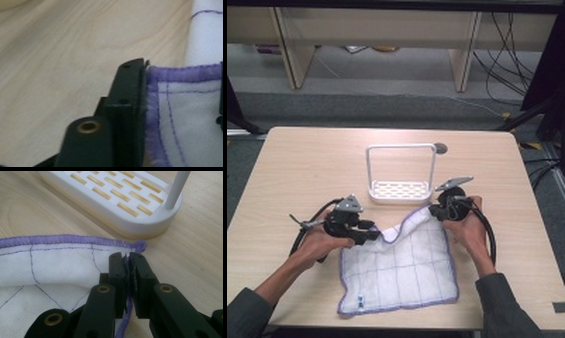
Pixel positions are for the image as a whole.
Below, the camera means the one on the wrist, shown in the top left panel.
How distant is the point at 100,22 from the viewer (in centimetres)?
14.2

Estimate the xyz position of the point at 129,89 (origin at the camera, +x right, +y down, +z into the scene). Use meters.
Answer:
(0.005, 0.002, 0.079)

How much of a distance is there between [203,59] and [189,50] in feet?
0.035

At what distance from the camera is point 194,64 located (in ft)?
0.354

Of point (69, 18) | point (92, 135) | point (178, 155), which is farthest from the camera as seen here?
point (69, 18)

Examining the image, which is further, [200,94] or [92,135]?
[200,94]

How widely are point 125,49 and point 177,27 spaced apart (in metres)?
0.031

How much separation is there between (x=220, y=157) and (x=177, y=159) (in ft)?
0.048

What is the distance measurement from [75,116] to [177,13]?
76mm

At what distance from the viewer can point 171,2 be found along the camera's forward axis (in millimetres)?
149

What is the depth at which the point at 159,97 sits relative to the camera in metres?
0.100

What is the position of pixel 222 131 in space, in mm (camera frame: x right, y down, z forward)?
(38, 17, 92)

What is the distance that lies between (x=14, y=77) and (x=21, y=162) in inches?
1.45

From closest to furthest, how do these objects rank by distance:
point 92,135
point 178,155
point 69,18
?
point 92,135 → point 178,155 → point 69,18

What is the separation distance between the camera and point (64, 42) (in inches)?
5.39

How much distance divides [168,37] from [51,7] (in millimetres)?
62

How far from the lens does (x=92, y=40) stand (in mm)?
137

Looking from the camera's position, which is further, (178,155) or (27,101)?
(27,101)

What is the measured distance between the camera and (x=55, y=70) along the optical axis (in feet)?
0.428

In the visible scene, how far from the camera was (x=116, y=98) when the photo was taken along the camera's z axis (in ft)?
0.248

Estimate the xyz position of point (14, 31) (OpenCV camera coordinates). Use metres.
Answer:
(-0.045, -0.025, 0.140)

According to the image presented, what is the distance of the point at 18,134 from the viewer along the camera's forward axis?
0.118 metres

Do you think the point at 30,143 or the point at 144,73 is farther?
the point at 30,143
